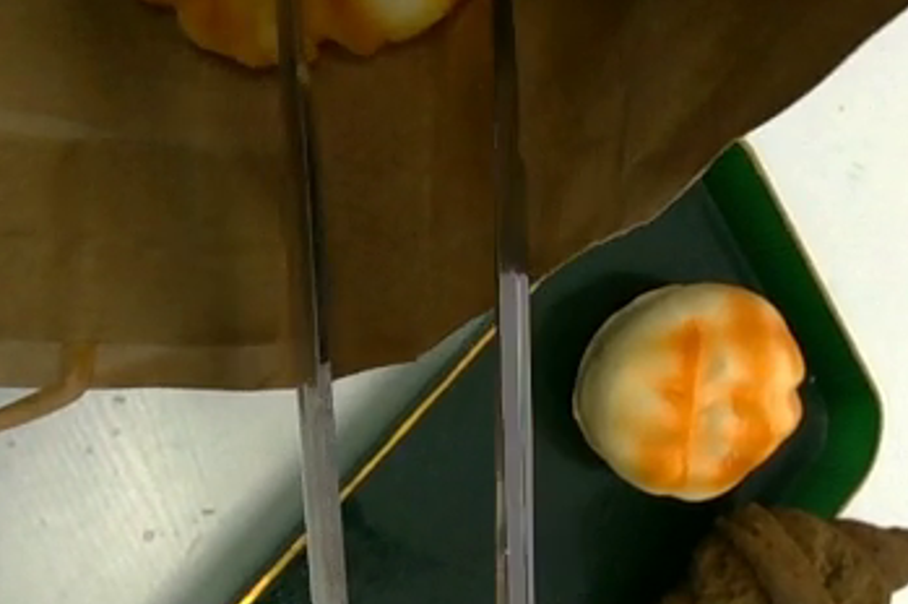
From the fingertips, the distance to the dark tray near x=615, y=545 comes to 25 centimeters.
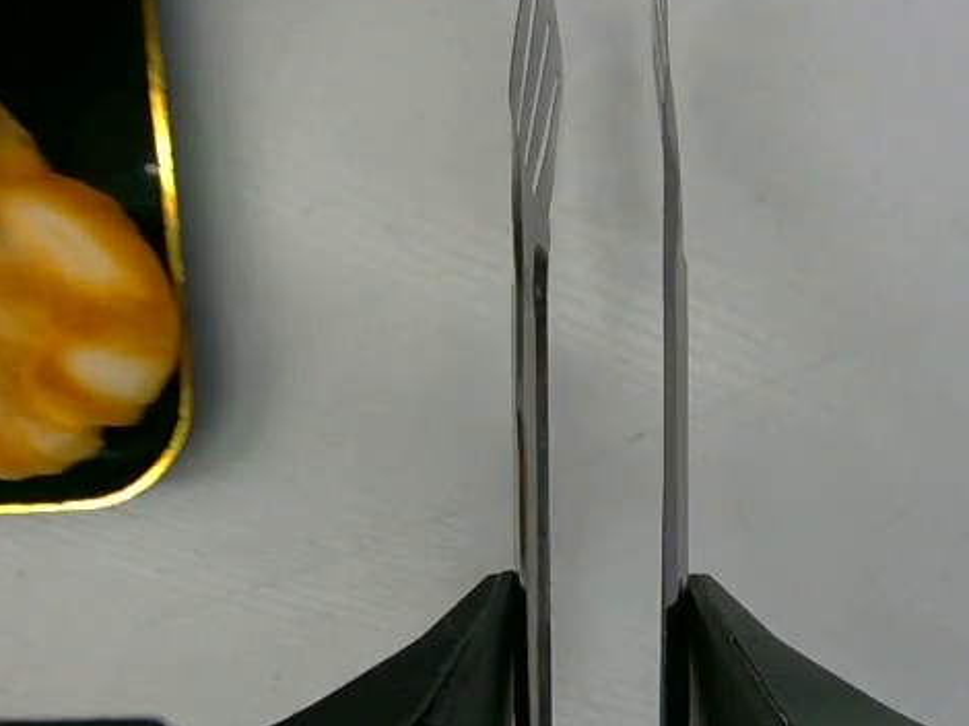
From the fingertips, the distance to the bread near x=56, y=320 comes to 14 centimeters.
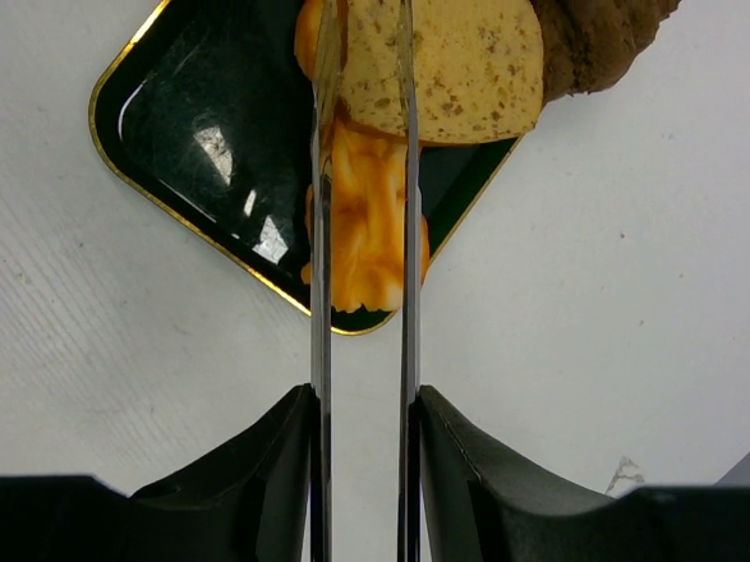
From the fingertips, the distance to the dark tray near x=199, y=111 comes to 17 centimeters.
